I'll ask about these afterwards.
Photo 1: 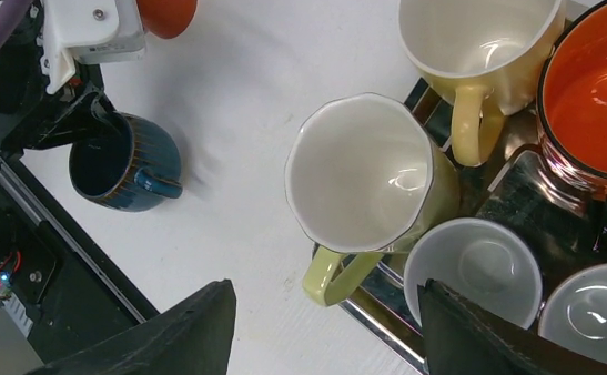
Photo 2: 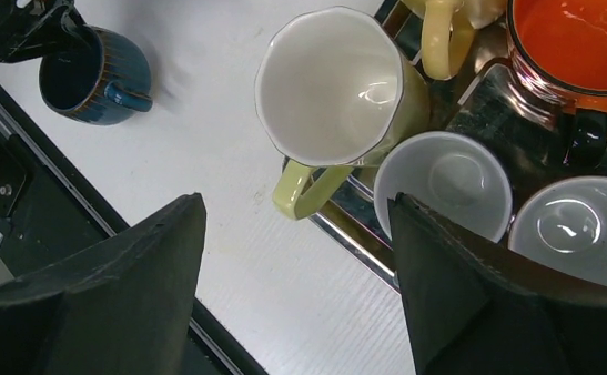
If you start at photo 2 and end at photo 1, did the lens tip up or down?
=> up
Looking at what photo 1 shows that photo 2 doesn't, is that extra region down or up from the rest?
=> up
